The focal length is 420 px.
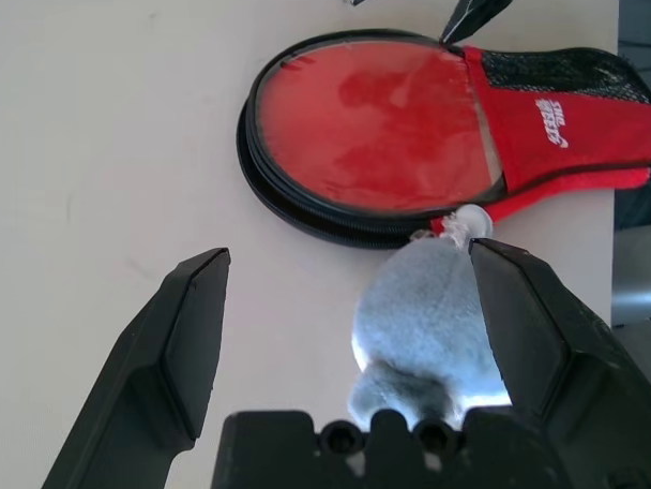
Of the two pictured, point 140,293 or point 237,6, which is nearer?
point 140,293

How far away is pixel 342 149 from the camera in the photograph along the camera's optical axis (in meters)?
0.28

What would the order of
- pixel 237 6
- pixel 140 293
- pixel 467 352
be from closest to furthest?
pixel 467 352, pixel 140 293, pixel 237 6

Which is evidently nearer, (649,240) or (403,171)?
(403,171)

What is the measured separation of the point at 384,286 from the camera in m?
0.19

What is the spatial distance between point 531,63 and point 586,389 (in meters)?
0.30

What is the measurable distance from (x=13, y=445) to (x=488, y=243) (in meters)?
0.21

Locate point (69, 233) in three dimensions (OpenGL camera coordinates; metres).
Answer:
(-0.147, 0.006, -0.238)

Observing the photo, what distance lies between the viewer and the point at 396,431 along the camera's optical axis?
0.06m

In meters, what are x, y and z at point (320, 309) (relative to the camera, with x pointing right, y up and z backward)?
(-0.003, -0.035, -0.228)

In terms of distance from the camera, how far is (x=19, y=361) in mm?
200

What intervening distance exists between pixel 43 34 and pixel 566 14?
1.440 ft

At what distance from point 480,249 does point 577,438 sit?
2.04 inches

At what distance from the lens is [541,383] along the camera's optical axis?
8.3 centimetres

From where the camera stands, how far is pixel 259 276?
0.774 ft

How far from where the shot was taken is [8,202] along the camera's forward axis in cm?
24.4

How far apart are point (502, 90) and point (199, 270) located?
0.27 meters

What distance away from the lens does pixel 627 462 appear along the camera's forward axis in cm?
6.7

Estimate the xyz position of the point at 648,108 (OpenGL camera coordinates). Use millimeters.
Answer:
(216, 91, -284)

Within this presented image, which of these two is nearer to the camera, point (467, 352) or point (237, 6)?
point (467, 352)

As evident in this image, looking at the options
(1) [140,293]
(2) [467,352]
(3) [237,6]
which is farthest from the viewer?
(3) [237,6]

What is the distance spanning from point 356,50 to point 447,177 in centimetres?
12.9

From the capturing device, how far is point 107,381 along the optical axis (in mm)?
73
